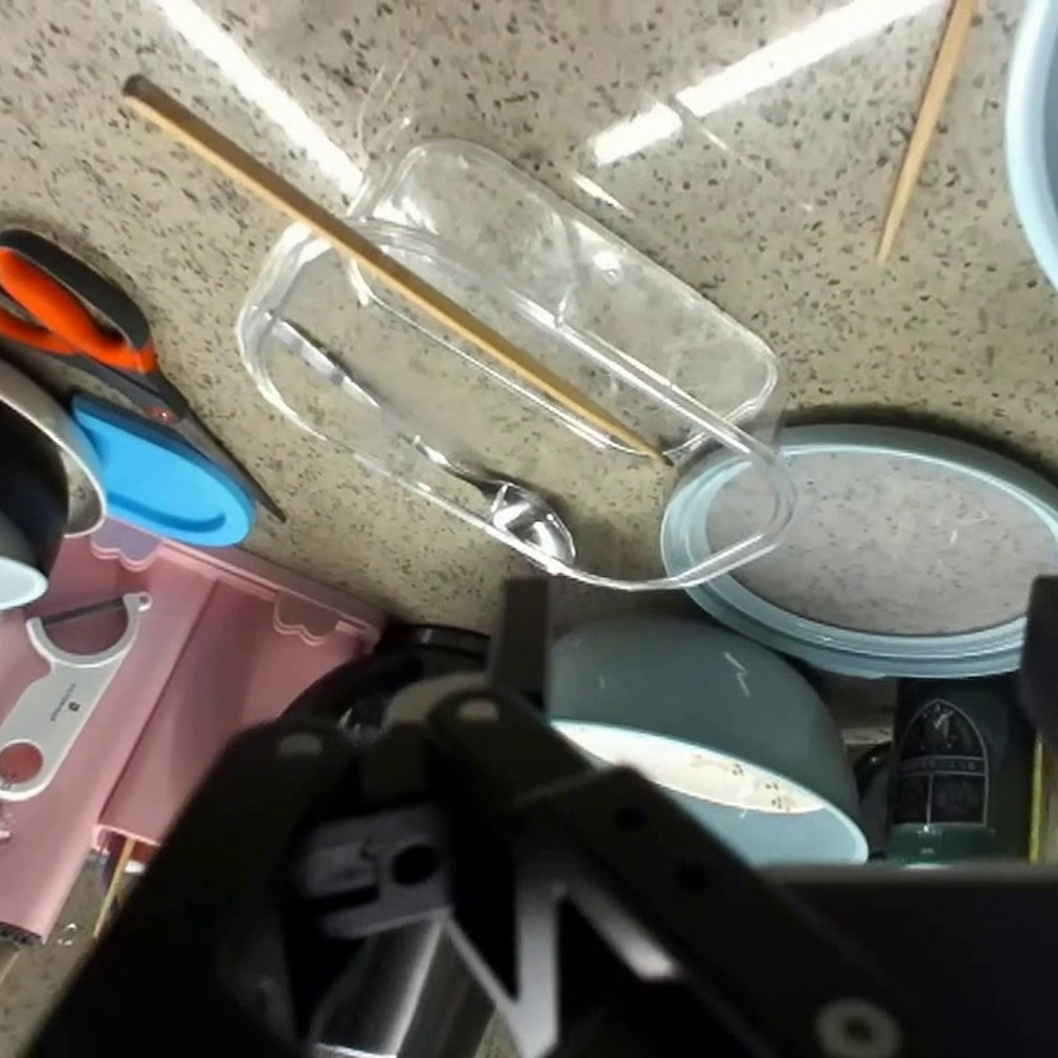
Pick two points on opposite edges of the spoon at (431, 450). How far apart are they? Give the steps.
Physical span: about 14.7 cm
Opposite edges: (311, 368), (574, 548)
Apparent span = sqrt((574 - 311)^2 + (548 - 368)^2) = 319 px
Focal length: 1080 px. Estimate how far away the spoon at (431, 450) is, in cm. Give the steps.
Depth = focal length * physical span / apparent span = 1080 * 14.7 / 319 = 49.8 cm
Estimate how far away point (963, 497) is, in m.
0.434
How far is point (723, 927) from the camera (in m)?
0.080
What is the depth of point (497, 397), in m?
0.460
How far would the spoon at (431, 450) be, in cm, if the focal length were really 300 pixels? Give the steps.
Depth = focal length * physical span / apparent span = 300 * 14.7 / 319 = 13.8 cm
